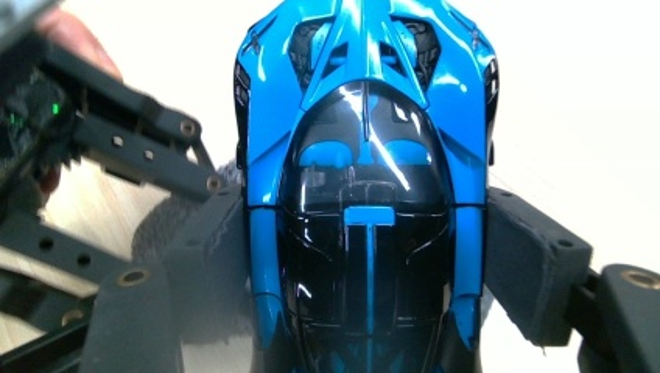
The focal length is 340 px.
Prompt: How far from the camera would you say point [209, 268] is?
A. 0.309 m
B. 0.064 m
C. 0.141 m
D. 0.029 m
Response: B

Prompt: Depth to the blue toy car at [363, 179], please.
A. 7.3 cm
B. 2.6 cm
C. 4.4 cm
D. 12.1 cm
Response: A

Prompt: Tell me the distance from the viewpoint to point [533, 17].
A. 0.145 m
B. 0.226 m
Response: B

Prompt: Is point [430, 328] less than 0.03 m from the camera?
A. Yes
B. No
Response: B

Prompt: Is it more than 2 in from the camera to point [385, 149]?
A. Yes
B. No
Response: A

